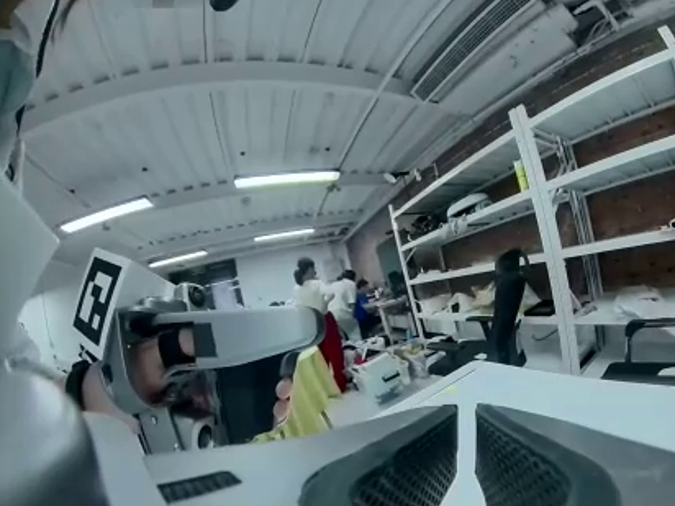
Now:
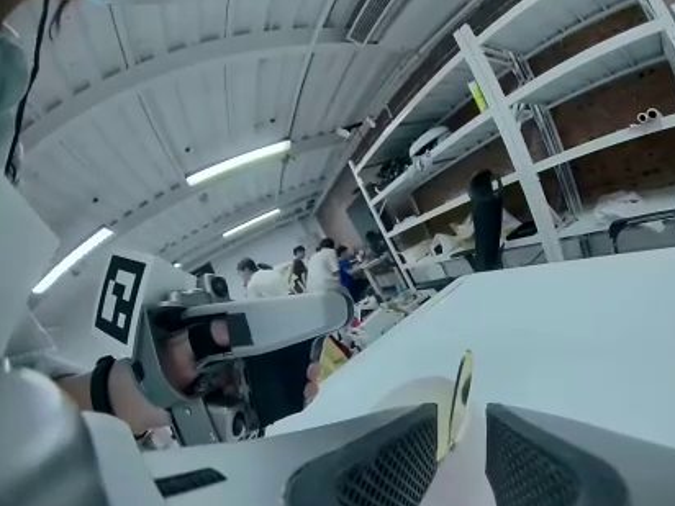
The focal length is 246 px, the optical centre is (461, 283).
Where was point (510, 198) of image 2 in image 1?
[534, 275]
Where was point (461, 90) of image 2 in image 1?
[505, 163]
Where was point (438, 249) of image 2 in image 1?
[455, 307]
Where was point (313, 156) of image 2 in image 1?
[357, 190]
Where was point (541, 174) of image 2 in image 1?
[568, 260]
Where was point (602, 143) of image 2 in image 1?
[631, 241]
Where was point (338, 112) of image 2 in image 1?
[388, 156]
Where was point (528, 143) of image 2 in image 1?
[560, 224]
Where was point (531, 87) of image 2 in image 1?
[572, 177]
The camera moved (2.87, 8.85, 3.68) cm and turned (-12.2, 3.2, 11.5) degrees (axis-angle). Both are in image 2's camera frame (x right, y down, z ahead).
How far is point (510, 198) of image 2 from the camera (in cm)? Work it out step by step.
In image 1: (534, 275)
Lens distortion: small
Corrected for the turn = (534, 275) rotated by (12.2, -3.2, -11.5) degrees = (513, 209)
Parallax in y = 209 − 198 = 11 px
Pixels from centre = 209 − 283 = -74 px
Depth = (focal length × move down − pixels from centre × move ahead) ÷ parallax = (246 × 8.85 − (-74) × 3.68) ÷ 11 = (2177.1 − (-272.32)) ÷ 11 = 2449.42 ÷ 11 = 222.7 cm
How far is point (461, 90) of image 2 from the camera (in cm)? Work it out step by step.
In image 1: (505, 163)
Lens distortion: too large to triangulate
Estimated depth ≈ 172.8 cm
